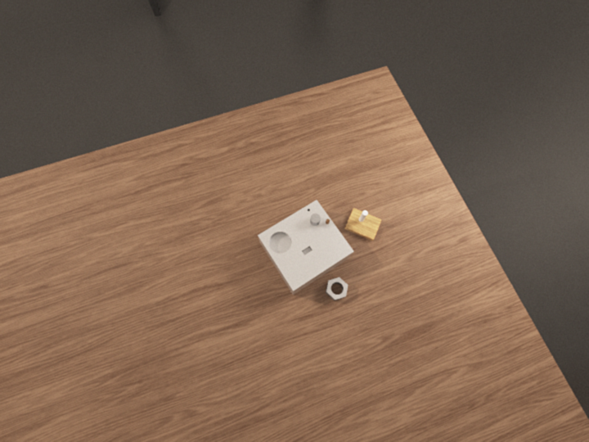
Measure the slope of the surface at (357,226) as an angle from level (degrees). 1
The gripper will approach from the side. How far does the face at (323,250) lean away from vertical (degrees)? 90
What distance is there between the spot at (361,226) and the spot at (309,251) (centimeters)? 13
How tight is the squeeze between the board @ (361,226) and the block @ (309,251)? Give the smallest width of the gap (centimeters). 3
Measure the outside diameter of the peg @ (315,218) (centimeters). 2
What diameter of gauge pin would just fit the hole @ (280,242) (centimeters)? 4
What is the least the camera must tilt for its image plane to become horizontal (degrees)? 19
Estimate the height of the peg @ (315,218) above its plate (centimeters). 2
